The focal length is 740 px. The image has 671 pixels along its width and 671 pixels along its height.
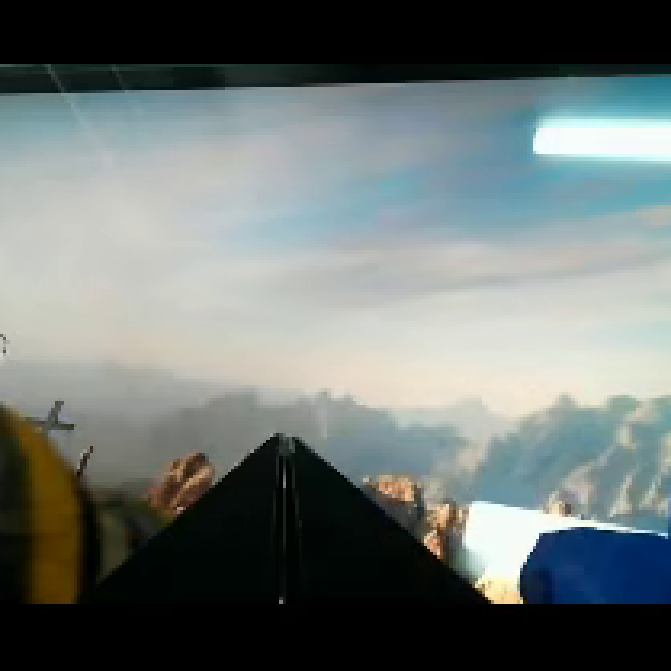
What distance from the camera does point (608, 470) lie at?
56.8 cm

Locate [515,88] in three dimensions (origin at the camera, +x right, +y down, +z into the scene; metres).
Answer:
(0.203, -0.280, 0.872)

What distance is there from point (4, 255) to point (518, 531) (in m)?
0.654

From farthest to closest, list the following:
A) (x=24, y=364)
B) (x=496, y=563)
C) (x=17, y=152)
1. (x=17, y=152)
2. (x=24, y=364)
3. (x=496, y=563)

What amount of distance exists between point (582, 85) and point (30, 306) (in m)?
0.655

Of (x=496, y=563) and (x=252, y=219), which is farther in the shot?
(x=252, y=219)

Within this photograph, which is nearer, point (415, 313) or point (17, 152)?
point (415, 313)

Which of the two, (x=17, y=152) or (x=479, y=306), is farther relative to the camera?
(x=17, y=152)

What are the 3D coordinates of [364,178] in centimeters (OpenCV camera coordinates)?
(3.1, -17.2, 82.3)

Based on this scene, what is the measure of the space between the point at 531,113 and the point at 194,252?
1.305ft

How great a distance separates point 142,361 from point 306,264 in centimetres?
19.2

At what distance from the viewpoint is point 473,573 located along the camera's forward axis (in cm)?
52.9

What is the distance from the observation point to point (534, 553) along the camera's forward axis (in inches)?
20.73

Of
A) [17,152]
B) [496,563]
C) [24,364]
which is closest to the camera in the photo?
[496,563]

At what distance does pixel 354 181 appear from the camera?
82.4cm

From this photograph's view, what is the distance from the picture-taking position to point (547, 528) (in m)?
0.545

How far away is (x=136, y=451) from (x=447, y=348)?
29.6 centimetres

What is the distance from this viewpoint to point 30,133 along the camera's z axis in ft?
3.298

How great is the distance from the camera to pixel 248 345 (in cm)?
70.7

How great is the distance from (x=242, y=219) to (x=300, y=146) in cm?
13.0

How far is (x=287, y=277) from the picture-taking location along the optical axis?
75.0cm

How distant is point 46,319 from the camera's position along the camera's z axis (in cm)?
77.6

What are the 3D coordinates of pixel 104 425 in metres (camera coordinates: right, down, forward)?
(-0.219, 0.085, 0.681)
